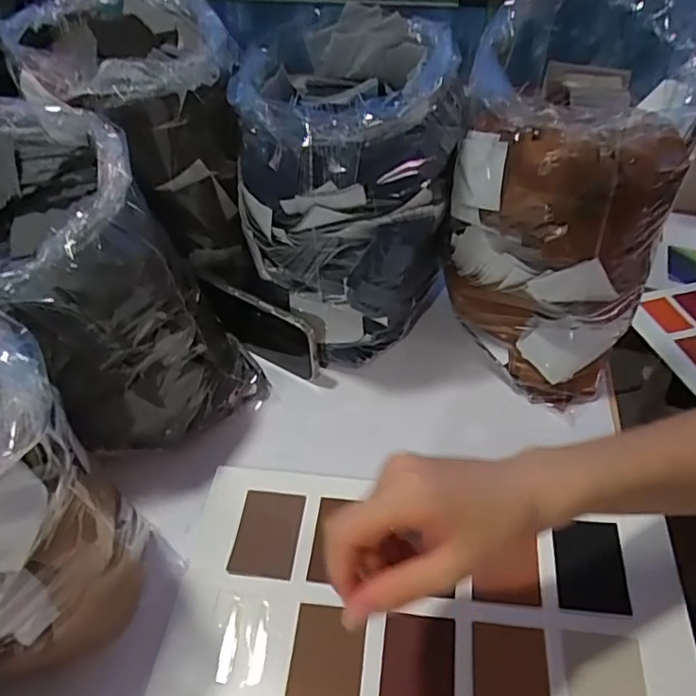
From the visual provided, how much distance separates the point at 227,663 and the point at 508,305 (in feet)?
1.14

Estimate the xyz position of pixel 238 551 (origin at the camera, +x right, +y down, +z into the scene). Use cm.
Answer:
(-8.3, 15.4, 43.4)

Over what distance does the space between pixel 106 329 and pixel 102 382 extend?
0.167 ft

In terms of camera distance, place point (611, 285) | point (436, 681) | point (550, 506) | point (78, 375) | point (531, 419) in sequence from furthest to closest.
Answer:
1. point (531, 419)
2. point (611, 285)
3. point (78, 375)
4. point (436, 681)
5. point (550, 506)

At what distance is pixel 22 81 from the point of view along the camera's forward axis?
465mm

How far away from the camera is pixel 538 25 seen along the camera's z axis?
1.669 feet

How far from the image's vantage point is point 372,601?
0.27 m

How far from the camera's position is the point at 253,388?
0.54 metres

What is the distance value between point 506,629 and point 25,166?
0.47m

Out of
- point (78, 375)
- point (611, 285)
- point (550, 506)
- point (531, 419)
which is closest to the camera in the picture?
point (550, 506)

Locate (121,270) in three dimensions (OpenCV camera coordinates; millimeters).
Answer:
(-153, -52, 392)

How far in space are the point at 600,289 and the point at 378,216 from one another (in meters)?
0.19

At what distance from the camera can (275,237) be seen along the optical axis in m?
0.47

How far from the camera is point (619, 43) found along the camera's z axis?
58.6cm

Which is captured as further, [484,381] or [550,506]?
[484,381]

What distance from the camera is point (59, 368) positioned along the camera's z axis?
0.40m

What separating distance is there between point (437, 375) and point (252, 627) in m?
0.28

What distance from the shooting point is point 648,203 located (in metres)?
0.42

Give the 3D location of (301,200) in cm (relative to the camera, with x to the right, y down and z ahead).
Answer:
(-3.4, -10.7, 42.2)

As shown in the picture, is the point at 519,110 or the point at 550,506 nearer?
the point at 550,506

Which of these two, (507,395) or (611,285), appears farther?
(507,395)

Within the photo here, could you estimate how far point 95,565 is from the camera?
0.36 m

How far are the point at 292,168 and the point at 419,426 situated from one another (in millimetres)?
252
